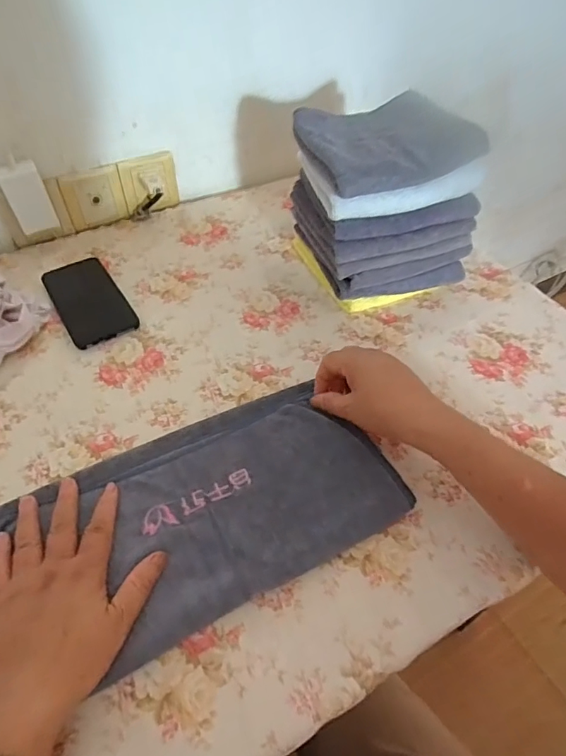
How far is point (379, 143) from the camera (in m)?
0.53
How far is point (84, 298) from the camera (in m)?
0.60
